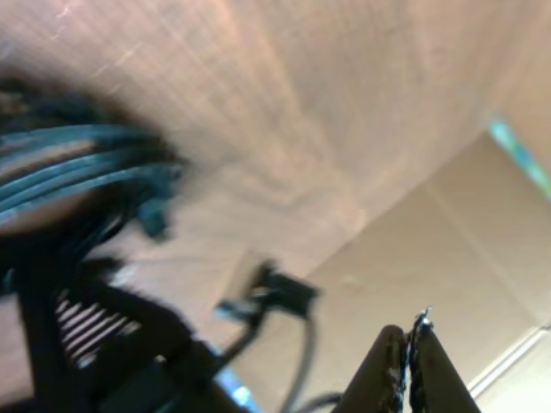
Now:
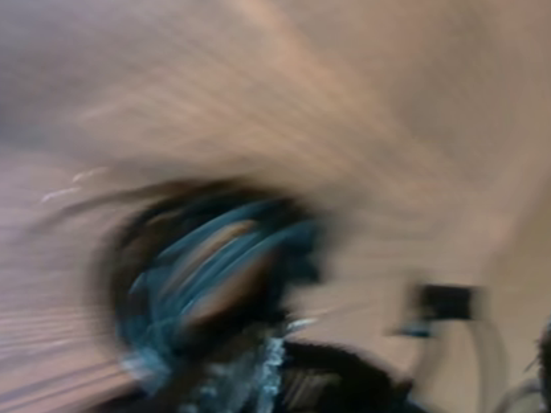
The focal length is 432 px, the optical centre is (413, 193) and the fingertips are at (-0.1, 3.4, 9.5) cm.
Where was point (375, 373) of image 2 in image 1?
[181, 334]
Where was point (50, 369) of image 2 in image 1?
out of view
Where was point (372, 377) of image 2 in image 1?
[177, 337]
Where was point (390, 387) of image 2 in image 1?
[191, 353]
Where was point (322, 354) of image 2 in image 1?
[134, 301]
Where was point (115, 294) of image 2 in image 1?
out of view
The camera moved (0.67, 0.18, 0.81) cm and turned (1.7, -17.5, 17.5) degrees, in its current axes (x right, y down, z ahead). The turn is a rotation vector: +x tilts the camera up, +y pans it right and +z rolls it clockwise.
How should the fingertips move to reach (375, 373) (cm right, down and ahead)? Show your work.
Same point in image 1: (181, 334)
Lens distortion: too large to triangulate
Estimated depth ≈ 22.6 cm
Right of the camera = (x − centre x) × depth / focal length = (375 − 413) × 22.6 / 432 = -2.0 cm
Down from the camera = (y − centre y) × depth / focal length = (373 − 193) × 22.6 / 432 = 9.4 cm
Offset = (right, down, depth) − fingertips = (-2.0, 9.4, 22.6) − (-0.1, 3.4, 9.5) = (-1.9, 6.0, 13.1) cm
Between the fingers? no
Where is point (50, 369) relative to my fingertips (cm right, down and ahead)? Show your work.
Same point in image 1: out of view, so can't triangulate
Estimated depth ≈ 17.5 cm
Right of the camera ≈ -14.9 cm
Down from the camera ≈ 7.2 cm
Offset = (right, down, depth) − fingertips = (-14.9, 7.2, 17.5) − (-0.1, 3.4, 9.5) = (-14.8, 3.8, 8.0) cm
Between the fingers? no
